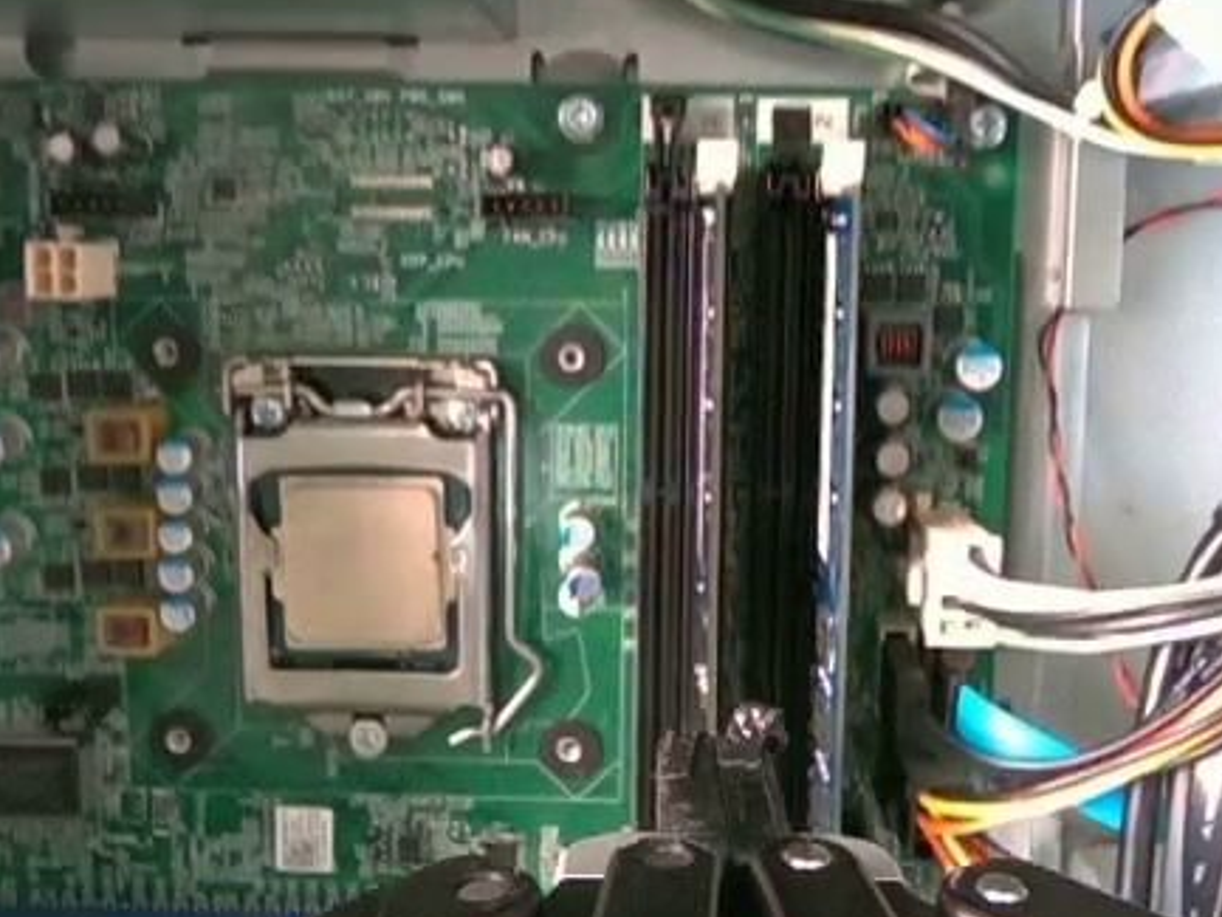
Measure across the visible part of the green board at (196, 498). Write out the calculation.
Physical span: about 15.9 cm
Edges: (195, 83), (198, 910)
Apparent span = sqrt((198 - 195)^2 + (910 - 83)^2) = 827 px
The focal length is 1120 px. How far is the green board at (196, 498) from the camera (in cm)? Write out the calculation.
Depth = focal length * physical span / apparent span = 1120 * 15.9 / 827 = 21.5 cm
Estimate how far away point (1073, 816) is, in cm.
21.1
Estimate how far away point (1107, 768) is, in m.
0.16
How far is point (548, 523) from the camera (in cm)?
20.9
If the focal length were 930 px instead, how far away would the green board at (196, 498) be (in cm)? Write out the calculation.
Depth = focal length * physical span / apparent span = 930 * 15.9 / 827 = 17.9 cm
